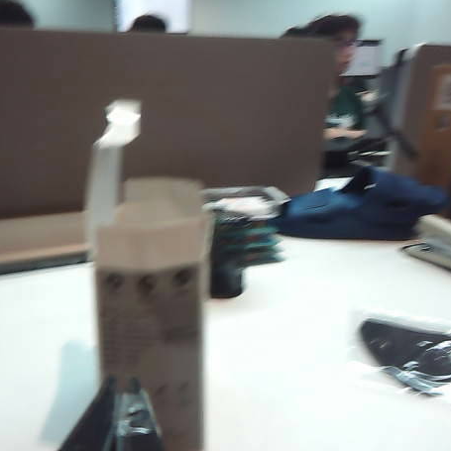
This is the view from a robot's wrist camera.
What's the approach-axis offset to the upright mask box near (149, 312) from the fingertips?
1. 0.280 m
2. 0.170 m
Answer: 2
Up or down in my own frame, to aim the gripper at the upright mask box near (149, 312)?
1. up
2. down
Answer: 2
